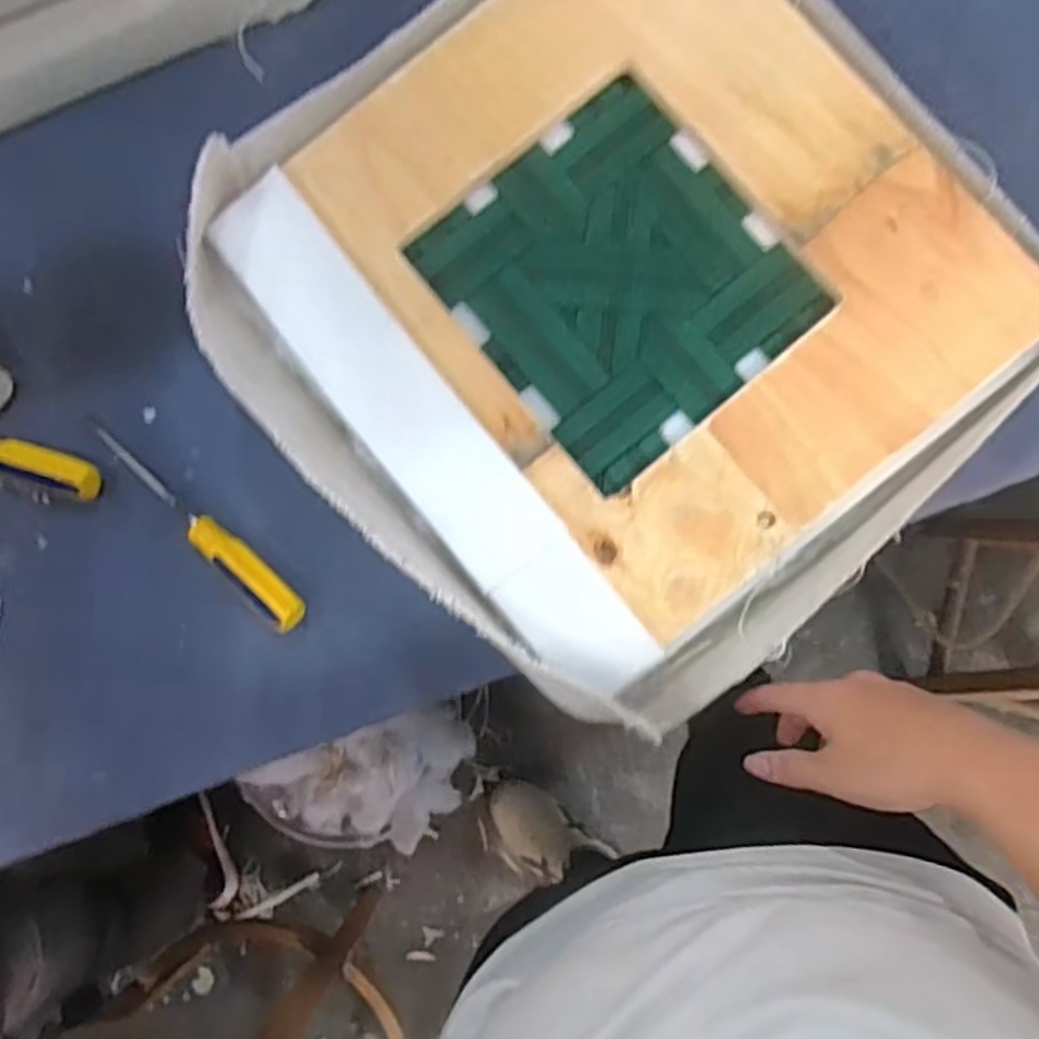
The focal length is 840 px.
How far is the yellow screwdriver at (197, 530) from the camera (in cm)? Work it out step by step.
Opposite edges: (99, 427), (300, 624)
Real size across the view ≈ 22.8 cm
Size in pixels = √((300 - 99)² + (624 - 427)²) = 281 px
Distance from the camera = focal length · real size / size in pixels = 840 · 22.8 / 281 = 68.2 cm
